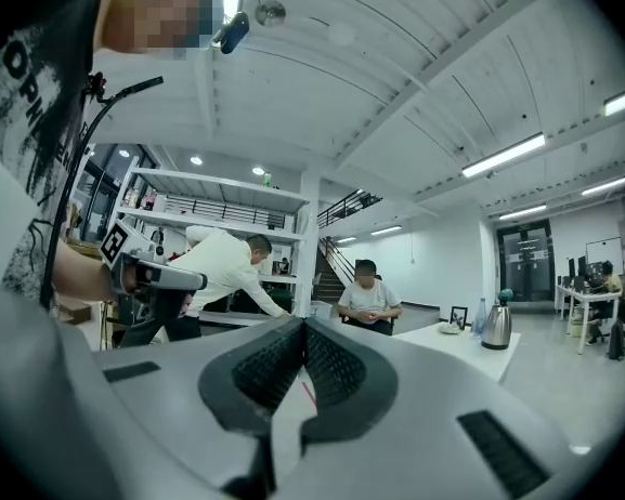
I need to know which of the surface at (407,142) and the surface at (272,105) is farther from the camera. The surface at (407,142).
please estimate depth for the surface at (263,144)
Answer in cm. 206 centimeters.
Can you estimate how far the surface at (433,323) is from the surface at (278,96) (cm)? 521 centimeters.
